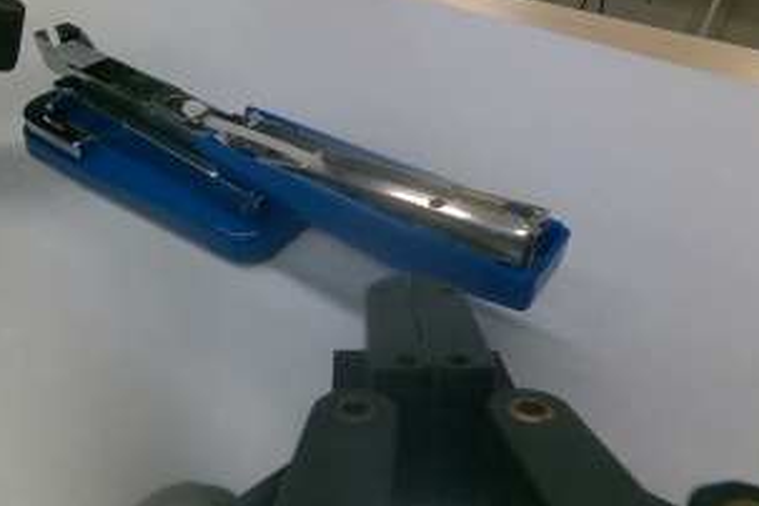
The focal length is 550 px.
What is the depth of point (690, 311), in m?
0.161
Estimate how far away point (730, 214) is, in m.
0.191
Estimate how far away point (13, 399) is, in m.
0.143
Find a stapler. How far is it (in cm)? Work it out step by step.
Pixel: (294, 196)
Edge pixels: (251, 264), (305, 126)
Size in pixels = √((305 − 251)² + (264 − 126)²) = 148 px
Real size ≈ 4.7 cm
Distance from the camera = focal length × real size / size in pixels = 550 × 4.7 / 148 = 17.5 cm
